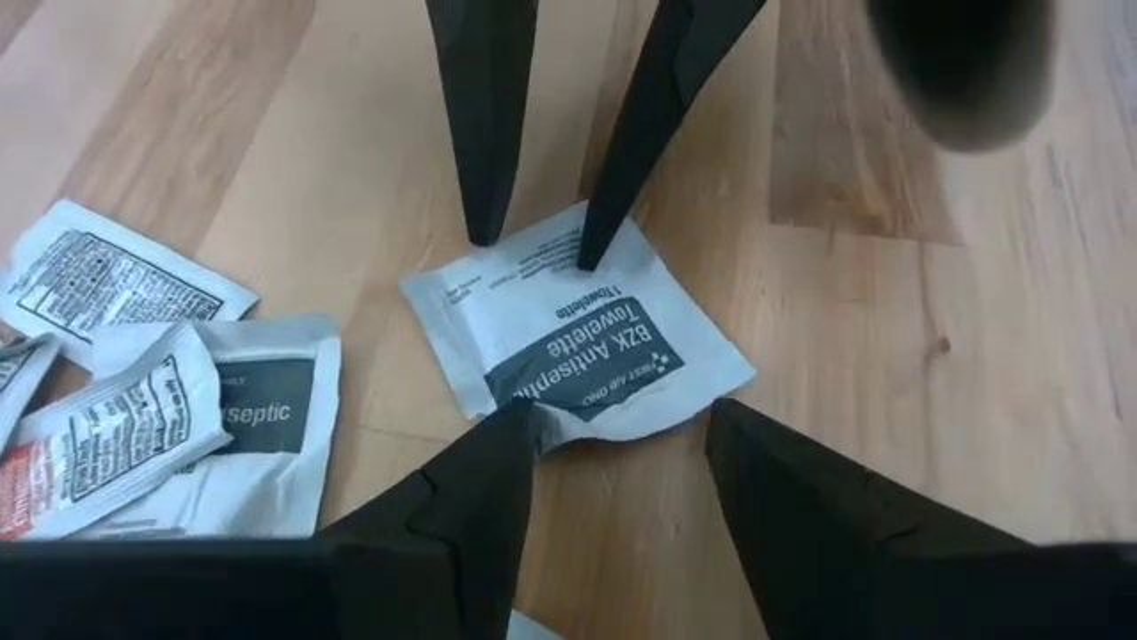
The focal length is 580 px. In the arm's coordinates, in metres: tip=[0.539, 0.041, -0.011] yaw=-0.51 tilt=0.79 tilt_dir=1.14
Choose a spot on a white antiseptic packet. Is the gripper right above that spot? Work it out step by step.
White antiseptic packet: at (109, 441)
Spot straight below the gripper: (624, 418)
Gap right in the picture ≈ -0.100 m
Gap up in the picture ≈ -0.006 m
Picture right, in the arm's axes = (cos(yaw), sin(yaw)) = (cos(-0.51), sin(-0.51)) = (0.873, -0.488)
Picture up, in the arm's axes = (-sin(yaw), cos(yaw)) = (0.488, 0.873)
Move = gap right × picture right + gap up × picture up = -0.100 × (0.873, -0.488) + (-0.006) × (0.488, 0.873) = (-0.090, 0.044) m
New position = tip + move = (0.539, 0.041) + (-0.090, 0.044) = (0.449, 0.085) m
Length of the move = √((-0.090)² + 0.044²) = 0.100 m
Lined up (within 0.02 m)? 0.100 ≥ 0.02, so no
